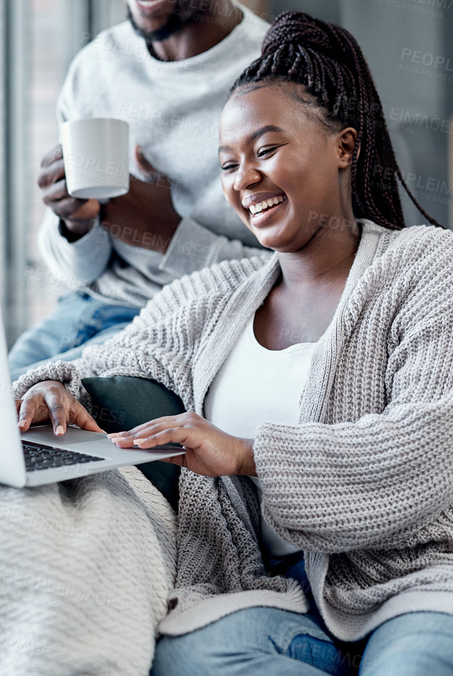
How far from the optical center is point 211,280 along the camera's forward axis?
1448mm

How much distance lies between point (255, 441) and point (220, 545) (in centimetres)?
23

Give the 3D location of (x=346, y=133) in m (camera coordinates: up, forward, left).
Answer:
(0.29, 1.30, -0.17)

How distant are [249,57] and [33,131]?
1957 mm

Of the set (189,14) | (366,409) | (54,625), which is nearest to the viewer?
(54,625)

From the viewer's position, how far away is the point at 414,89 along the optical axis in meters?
4.21

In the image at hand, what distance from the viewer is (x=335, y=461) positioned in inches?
40.9

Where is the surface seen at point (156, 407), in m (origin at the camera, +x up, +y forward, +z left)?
(-0.10, 1.34, 0.10)

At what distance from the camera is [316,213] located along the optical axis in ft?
4.18

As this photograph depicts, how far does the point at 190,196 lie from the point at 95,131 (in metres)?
0.40

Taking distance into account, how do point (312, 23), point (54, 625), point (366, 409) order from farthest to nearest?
point (312, 23) > point (366, 409) > point (54, 625)

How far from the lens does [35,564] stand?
0.91 meters

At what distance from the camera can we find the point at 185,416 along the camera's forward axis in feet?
3.49

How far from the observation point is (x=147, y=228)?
1747 mm

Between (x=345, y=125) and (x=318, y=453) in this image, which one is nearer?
(x=318, y=453)

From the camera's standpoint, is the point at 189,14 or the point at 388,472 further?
the point at 189,14

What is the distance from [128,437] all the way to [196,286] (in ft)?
1.41

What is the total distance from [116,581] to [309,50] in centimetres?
80

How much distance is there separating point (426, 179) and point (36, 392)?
348cm

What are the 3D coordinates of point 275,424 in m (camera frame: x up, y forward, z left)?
(-0.10, 1.07, -0.06)

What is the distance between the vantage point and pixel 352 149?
1312mm

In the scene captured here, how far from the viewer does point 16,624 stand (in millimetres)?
904

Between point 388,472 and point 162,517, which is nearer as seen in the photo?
point 388,472
